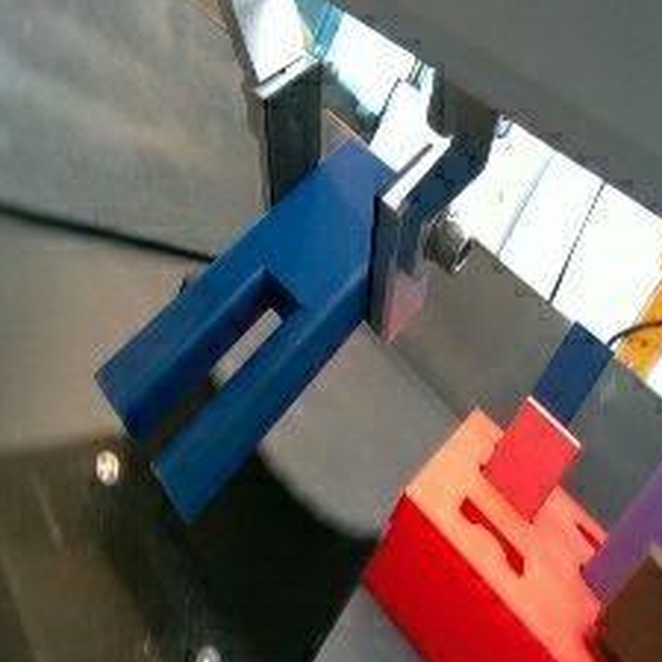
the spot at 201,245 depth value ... 17.2 inches
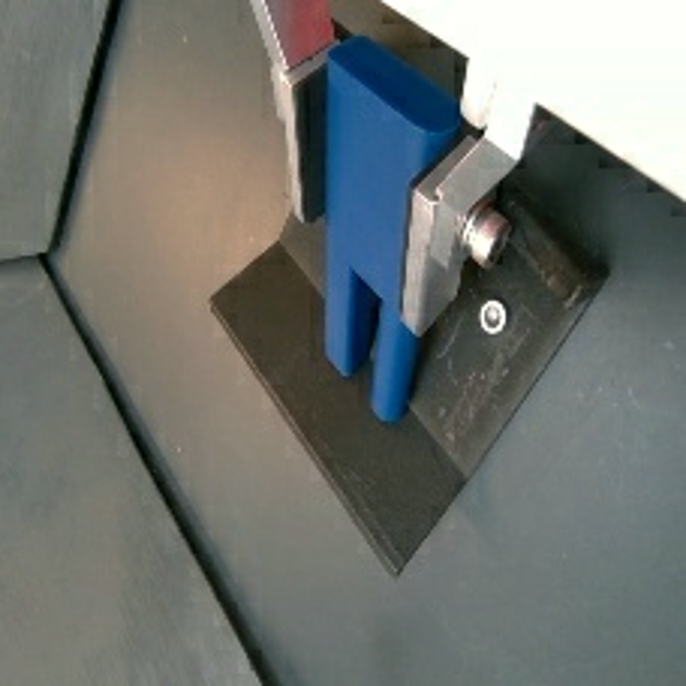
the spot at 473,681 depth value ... 7.8 inches
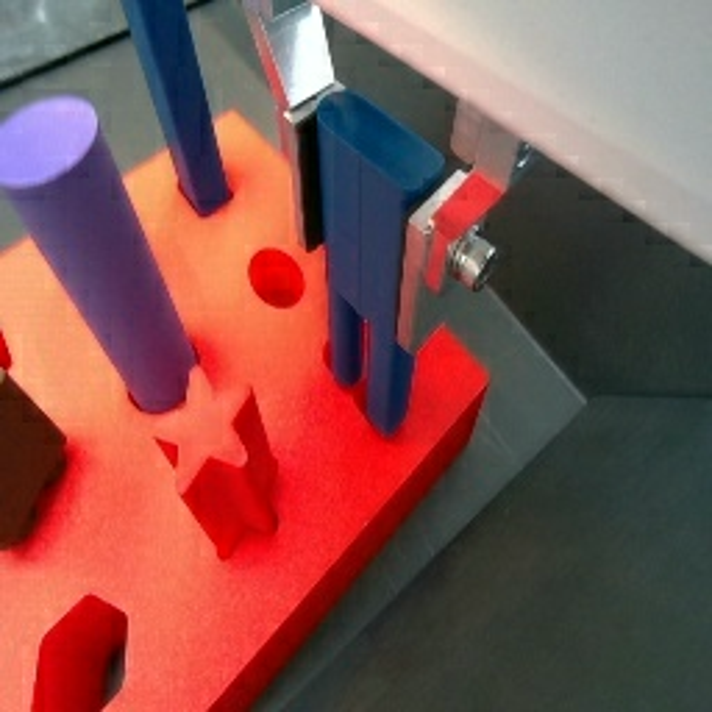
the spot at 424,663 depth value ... 6.6 inches
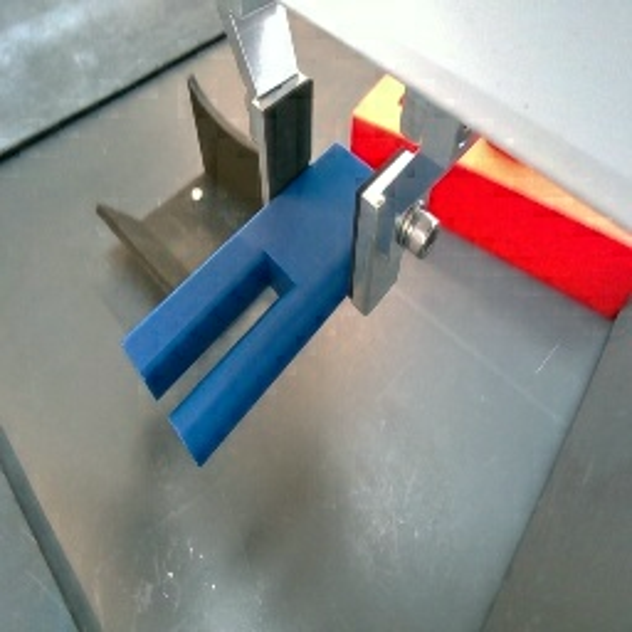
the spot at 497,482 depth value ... 8.9 inches
